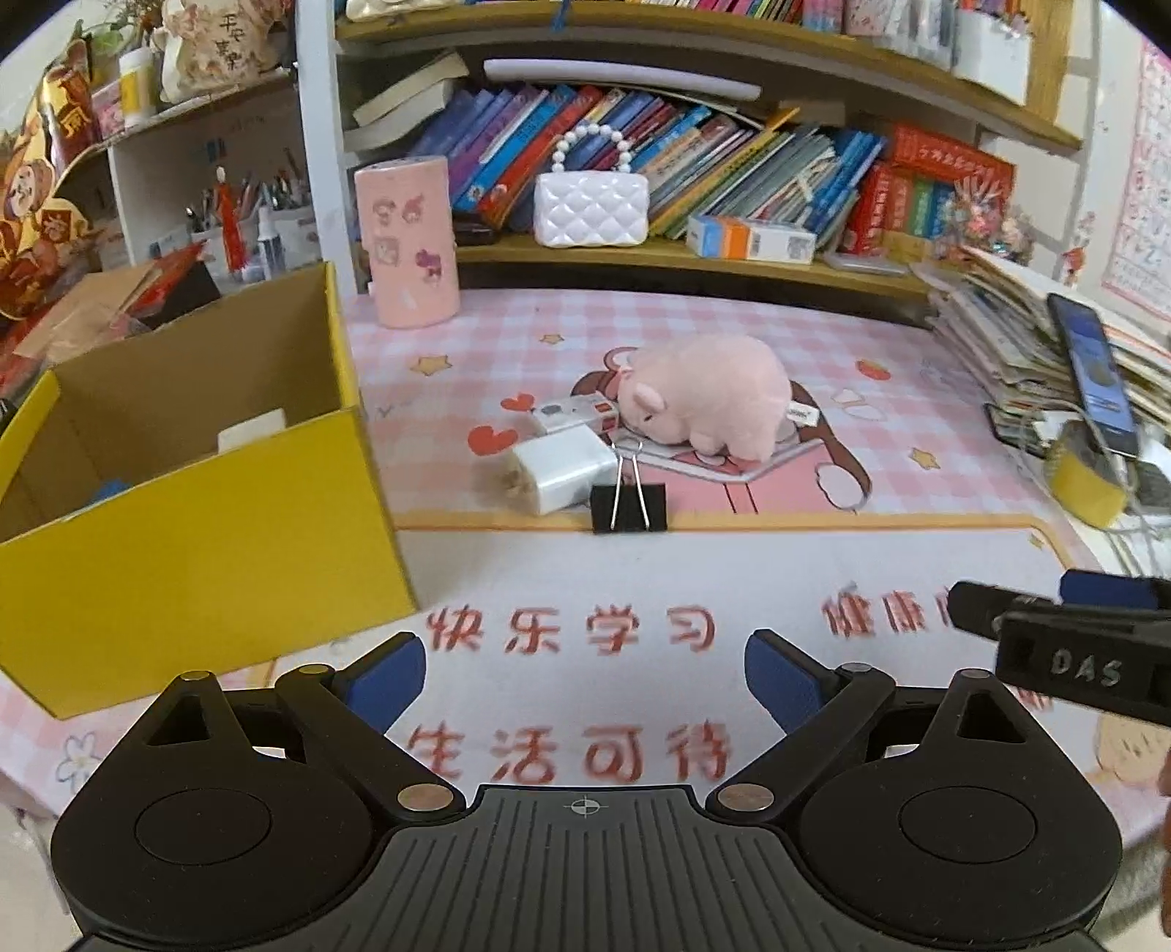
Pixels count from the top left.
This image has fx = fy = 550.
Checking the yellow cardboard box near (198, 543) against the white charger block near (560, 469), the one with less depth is the yellow cardboard box.
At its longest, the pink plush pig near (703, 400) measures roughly 10.3 cm.
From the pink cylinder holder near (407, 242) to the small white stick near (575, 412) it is 24.3 cm.
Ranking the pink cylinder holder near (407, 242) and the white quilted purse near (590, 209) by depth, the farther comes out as the white quilted purse.
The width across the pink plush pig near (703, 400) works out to 7.3 cm.
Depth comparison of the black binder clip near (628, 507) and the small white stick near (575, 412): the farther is the small white stick.
